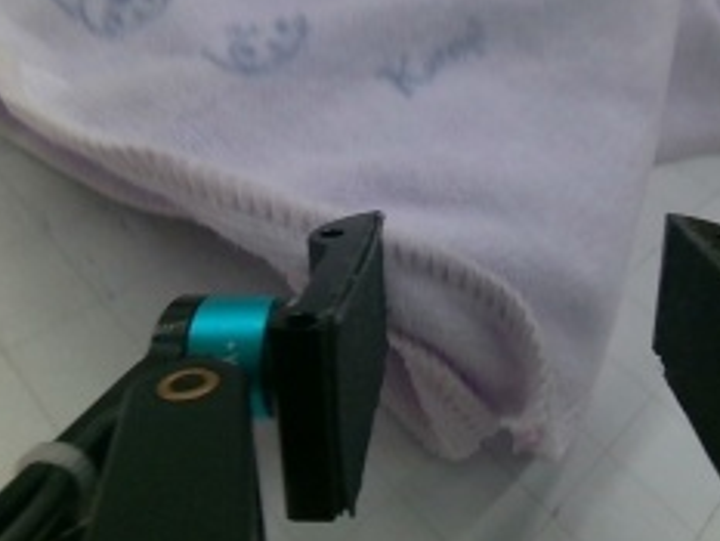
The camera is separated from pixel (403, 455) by 14 cm.
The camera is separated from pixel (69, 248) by 16 cm.
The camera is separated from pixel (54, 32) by 15 cm.
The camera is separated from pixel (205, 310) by 8 cm.
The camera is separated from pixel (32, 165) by 17 cm.
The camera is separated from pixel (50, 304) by 15 cm.
